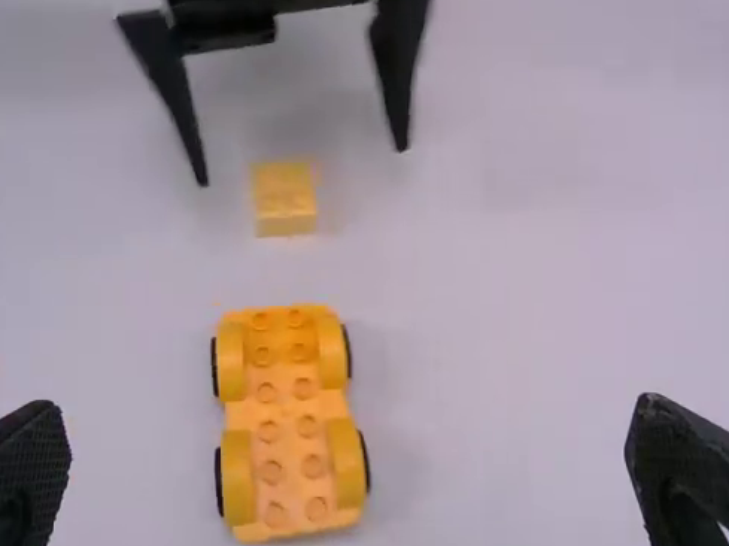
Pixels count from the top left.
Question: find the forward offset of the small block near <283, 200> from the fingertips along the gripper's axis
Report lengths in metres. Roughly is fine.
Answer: 0.20 m

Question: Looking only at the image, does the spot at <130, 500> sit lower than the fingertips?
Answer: yes

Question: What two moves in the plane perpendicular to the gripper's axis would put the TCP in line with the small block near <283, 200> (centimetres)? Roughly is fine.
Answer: 3 cm to the left and 5 cm down

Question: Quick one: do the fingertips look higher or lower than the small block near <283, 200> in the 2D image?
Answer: lower

